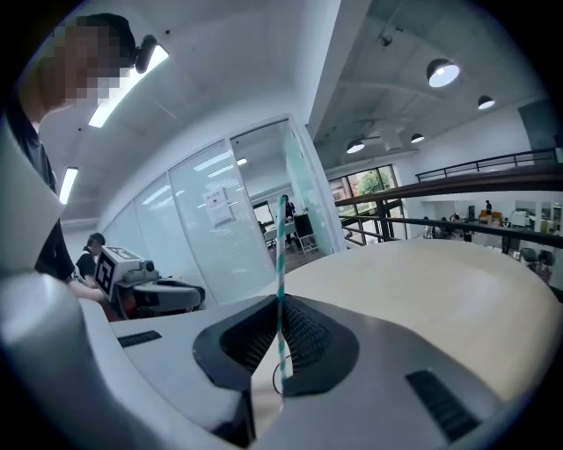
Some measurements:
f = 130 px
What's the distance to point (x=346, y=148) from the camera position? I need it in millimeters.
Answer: 3982 millimeters.
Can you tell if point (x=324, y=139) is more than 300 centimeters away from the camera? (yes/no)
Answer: Yes.
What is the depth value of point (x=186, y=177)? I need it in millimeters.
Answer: 1668 millimeters.
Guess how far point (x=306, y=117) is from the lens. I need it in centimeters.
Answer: 148.8 centimeters.
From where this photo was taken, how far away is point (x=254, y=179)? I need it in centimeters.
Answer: 421.0 centimeters.
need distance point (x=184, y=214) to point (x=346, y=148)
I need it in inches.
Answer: 199.1 inches.
